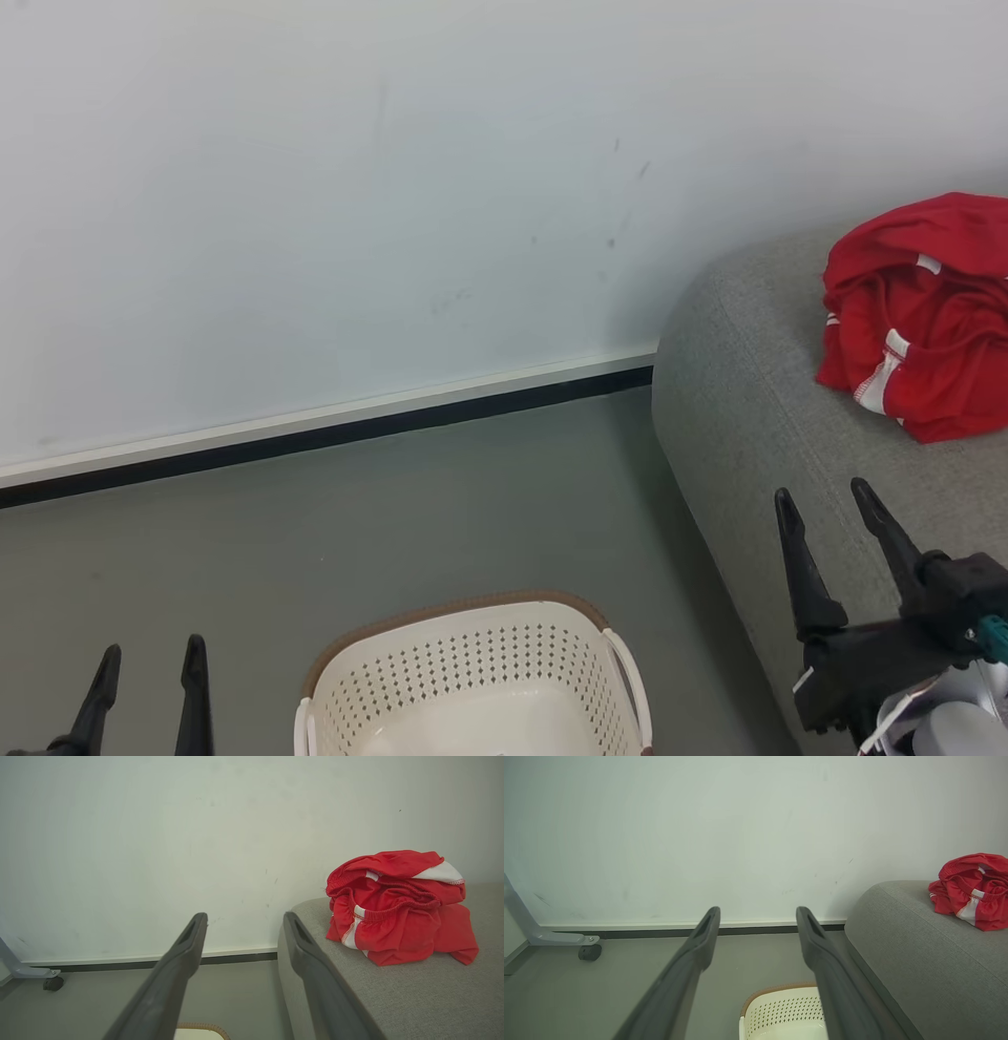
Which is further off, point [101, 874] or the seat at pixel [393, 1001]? Point [101, 874]
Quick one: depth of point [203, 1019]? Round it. Roughly 59cm
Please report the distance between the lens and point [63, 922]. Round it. Roughly 69cm
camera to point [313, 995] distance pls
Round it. Roughly 7cm
